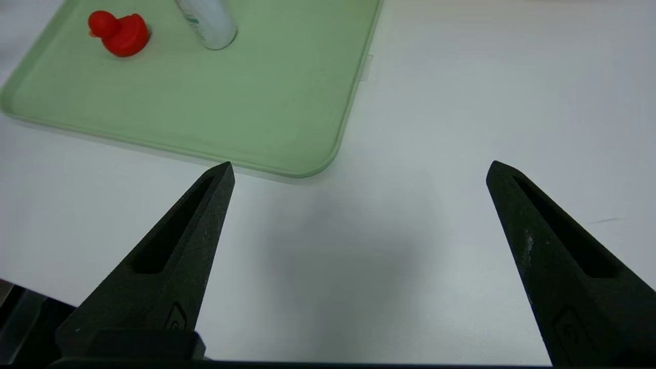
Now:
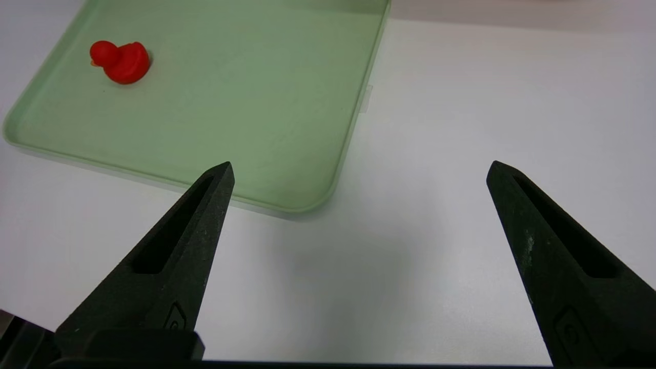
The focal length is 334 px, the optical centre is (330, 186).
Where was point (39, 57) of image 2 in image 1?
[35, 30]
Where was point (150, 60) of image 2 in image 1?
[150, 33]
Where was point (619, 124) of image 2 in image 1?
[615, 91]
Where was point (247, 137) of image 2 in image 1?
[247, 106]
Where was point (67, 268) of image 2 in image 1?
[66, 235]
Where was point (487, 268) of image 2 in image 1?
[486, 229]
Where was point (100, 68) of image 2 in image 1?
[98, 39]
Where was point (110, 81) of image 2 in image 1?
[109, 53]
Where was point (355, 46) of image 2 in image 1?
[356, 18]
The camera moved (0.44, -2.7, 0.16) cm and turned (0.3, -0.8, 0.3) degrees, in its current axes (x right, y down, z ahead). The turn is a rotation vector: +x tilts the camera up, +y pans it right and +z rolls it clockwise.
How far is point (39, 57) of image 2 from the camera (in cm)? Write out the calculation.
Match in image 1: (35, 30)
Lens distortion: small
Corrected for the turn = (35, 30) rotated by (-0.3, 0.8, -0.3) degrees = (43, 36)
Shift in y = 36 − 57 = -21 px
Pixels from centre = 36 − 186 = -150 px
Depth = (focal length × move down − pixels from centre × move ahead) / shift = (334 × (-2.7) − (-150) × 0.16) / (-21) = (-901.8 − (-24)) / (-21) = -877.8 / (-21) = 41.8 cm
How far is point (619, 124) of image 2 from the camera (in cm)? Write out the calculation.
Match in image 1: (615, 91)
Lens distortion: small
Corrected for the turn = (615, 91) rotated by (-0.3, 0.8, -0.3) degrees = (622, 90)
Shift in y = 90 − 124 = -34 px
Pixels from centre = 90 − 186 = -96 px
Depth = (focal length × move down − pixels from centre × move ahead) / shift = (334 × (-2.7) − (-96) × 0.16) / (-34) = (-901.8 − (-15.36)) / (-34) = -886.44 / (-34) = 26.1 cm
